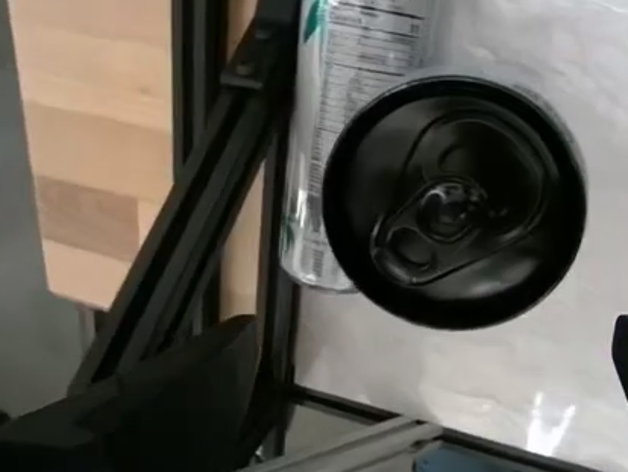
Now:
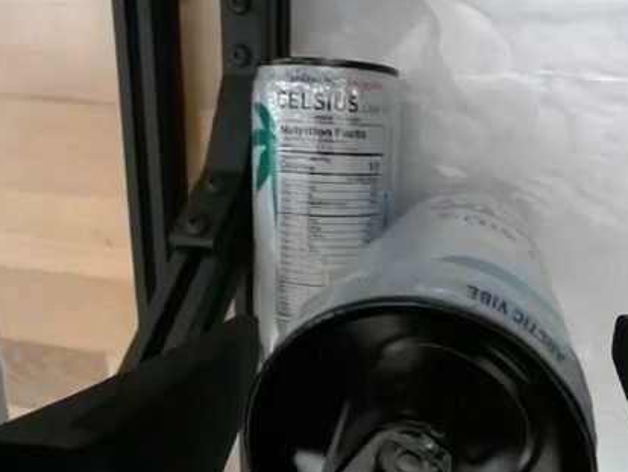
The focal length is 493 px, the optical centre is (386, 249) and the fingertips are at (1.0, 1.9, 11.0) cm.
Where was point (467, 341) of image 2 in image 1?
[501, 121]
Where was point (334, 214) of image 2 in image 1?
[374, 69]
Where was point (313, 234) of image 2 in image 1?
[353, 86]
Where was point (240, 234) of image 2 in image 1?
[284, 83]
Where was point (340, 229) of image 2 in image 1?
[377, 85]
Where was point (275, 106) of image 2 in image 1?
out of view
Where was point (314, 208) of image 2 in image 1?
[357, 61]
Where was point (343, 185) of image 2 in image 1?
[385, 43]
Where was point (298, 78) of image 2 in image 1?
out of view
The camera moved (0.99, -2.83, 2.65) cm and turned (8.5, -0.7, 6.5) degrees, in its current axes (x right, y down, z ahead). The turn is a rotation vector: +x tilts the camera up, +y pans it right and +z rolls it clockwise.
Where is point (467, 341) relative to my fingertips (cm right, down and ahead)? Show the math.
Same point in image 1: (501, 121)
Lens distortion: small
Corrected for the turn = (501, 121) rotated by (-8.5, 0.7, -6.5) degrees = (493, 184)
Disparity in y = 184 - 341 = -157 px
Pixels from centre = 184 - 249 = -65 px
Depth = (focal length * move down - pixels from centre * move ahead) / disparity = (493 * (-2.83) - (-65) * 2.65) / (-157) = (-1395.19 - (-172.25)) / (-157) = -1222.94 / (-157) = 7.8 cm
Right of the camera = (x - centre x) * depth / focal length = (467 - 386) * 7.8 / 493 = 1.3 cm
Down from the camera = (y - centre y) * depth / focal length = (341 - 249) * 7.8 / 493 = 1.5 cm
From the fingertips = (right, down, depth) - fingertips = (1.3, 1.5, 7.8) - (1.0, 1.9, 11.0) = (0.3, -0.4, -3.2) cm
Between the fingers? maybe
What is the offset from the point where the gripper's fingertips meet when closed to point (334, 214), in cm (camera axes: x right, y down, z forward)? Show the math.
Same point in image 1: (374, 69)
Lens distortion: small
Corrected for the turn = (374, 69) rotated by (-8.5, 0.7, -6.5) degrees = (365, 150)
Disparity in y = 150 - 214 = -64 px
Pixels from centre = 150 - 249 = -99 px
Depth = (focal length * move down - pixels from centre * move ahead) / disparity = (493 * (-2.83) - (-99) * 2.65) / (-64) = (-1395.19 - (-262.35)) / (-64) = -1132.84 / (-64) = 17.7 cm
Right of the camera = (x - centre x) * depth / focal length = (334 - 386) * 17.7 / 493 = -1.9 cm
Down from the camera = (y - centre y) * depth / focal length = (214 - 249) * 17.7 / 493 = -1.3 cm
From the fingertips = (right, down, depth) - fingertips = (-1.9, -1.3, 17.7) - (1.0, 1.9, 11.0) = (-2.9, -3.2, 6.7) cm
Between the fingers? no
